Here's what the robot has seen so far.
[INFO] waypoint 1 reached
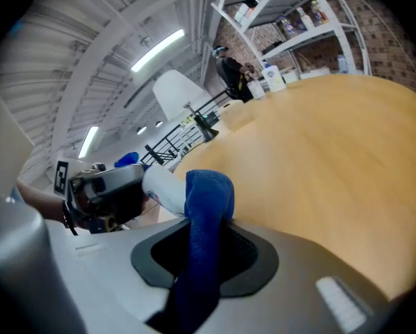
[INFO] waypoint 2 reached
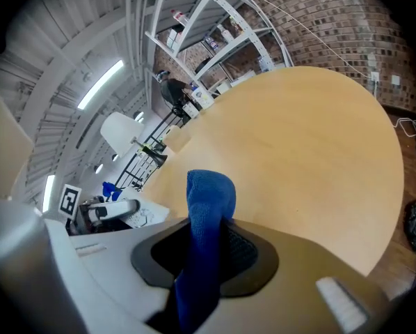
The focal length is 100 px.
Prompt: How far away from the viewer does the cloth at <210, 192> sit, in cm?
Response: 9.7

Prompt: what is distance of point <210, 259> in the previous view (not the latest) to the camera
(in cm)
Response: 7.2

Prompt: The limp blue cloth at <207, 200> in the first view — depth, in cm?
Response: 9.4

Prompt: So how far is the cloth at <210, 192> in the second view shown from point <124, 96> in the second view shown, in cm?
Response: 476.1

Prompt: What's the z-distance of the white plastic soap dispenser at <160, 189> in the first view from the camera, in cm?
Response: 11.7

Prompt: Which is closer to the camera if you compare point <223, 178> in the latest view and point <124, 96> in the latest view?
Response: point <223, 178> in the latest view

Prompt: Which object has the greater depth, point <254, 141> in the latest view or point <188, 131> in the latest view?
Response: point <188, 131> in the latest view

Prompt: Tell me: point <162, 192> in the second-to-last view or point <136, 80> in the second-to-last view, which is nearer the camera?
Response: point <162, 192> in the second-to-last view

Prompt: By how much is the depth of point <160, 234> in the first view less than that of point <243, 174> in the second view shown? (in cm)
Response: 10.2

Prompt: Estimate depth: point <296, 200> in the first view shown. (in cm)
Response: 10.5

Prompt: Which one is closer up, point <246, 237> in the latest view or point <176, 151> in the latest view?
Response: point <246, 237> in the latest view

